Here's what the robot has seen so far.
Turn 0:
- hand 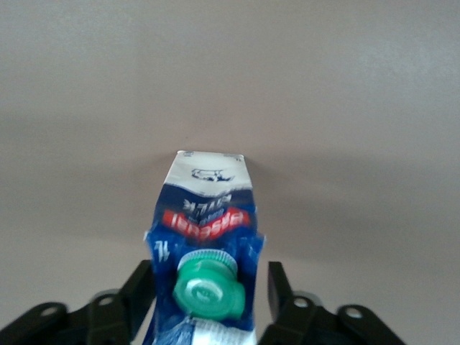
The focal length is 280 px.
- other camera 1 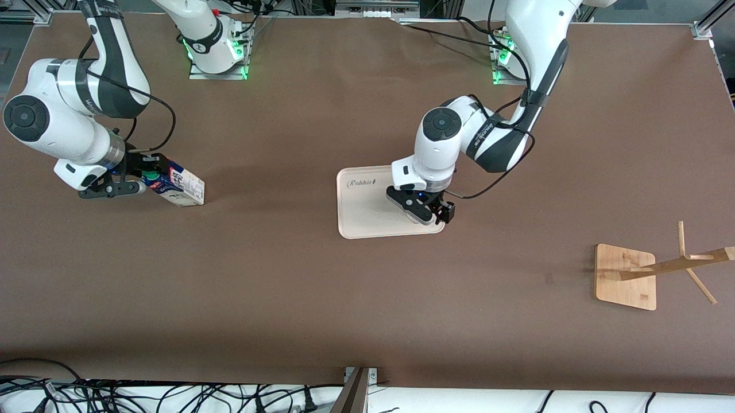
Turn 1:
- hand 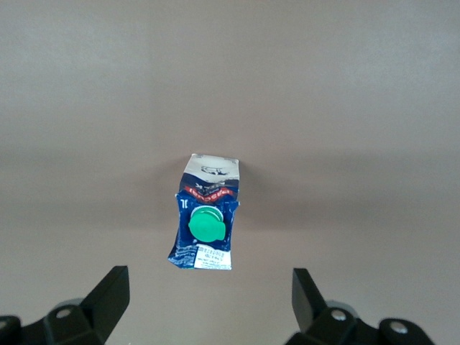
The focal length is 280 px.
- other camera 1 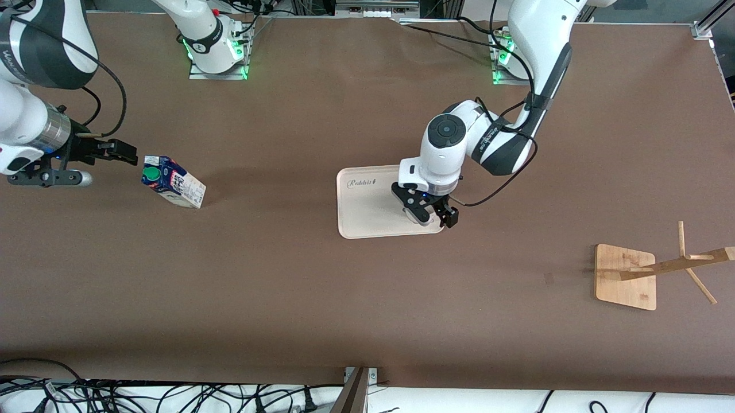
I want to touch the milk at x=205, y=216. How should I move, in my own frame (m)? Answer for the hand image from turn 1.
Left: 0.013 m / up: 0.009 m / forward: 0.097 m
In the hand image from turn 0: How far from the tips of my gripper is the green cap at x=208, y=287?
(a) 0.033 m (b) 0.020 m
a
